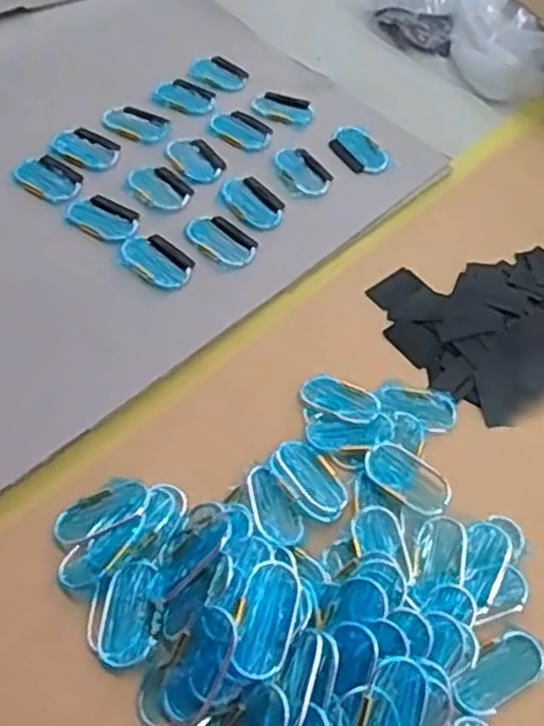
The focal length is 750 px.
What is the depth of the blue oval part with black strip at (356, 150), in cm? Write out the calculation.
Edge pixels: (338, 128), (382, 172)
Physical span ≈ 5.6 cm
Span in the image = √((382 - 338)² + (172 - 128)²) = 62 px
Distance from the camera = focal length × physical span / span in the image = 750 × 5.6 / 62 = 67.7 cm
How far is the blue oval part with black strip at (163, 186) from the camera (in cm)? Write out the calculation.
Edge pixels: (132, 171), (185, 206)
Physical span ≈ 5.1 cm
Span in the image = √((185 - 132)² + (206 - 171)²) = 64 px
Distance from the camera = focal length × physical span / span in the image = 750 × 5.1 / 64 = 59.8 cm
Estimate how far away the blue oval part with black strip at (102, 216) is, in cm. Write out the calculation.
Edge pixels: (71, 204), (134, 233)
Physical span ≈ 5.4 cm
Span in the image = √((134 - 71)² + (233 - 204)²) = 69 px
Distance from the camera = focal length × physical span / span in the image = 750 × 5.4 / 69 = 58.7 cm
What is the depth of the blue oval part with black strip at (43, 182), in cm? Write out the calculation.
Edge pixels: (20, 162), (76, 195)
Physical span ≈ 5.2 cm
Span in the image = √((76 - 20)² + (195 - 162)²) = 65 px
Distance from the camera = focal length × physical span / span in the image = 750 × 5.2 / 65 = 60.0 cm
